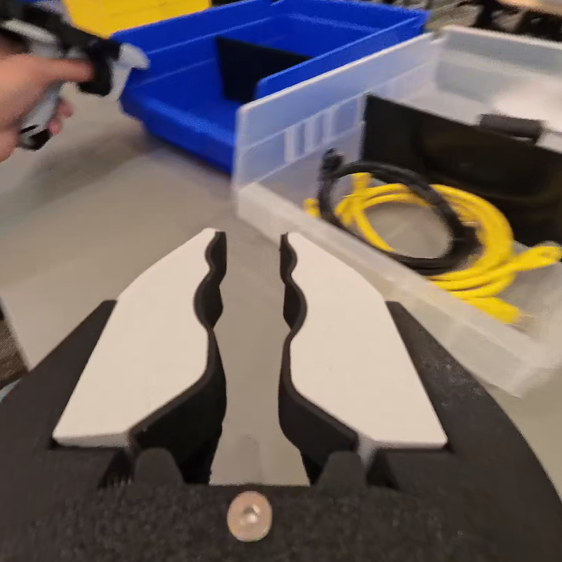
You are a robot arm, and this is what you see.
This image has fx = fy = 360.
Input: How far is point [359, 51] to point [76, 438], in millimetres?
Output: ~383 millimetres
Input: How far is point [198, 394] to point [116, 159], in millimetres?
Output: ~380 millimetres
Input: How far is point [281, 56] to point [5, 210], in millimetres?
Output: ~319 millimetres
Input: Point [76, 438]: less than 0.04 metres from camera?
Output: no
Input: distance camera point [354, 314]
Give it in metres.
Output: ~0.092 metres
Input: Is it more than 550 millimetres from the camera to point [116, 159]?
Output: no
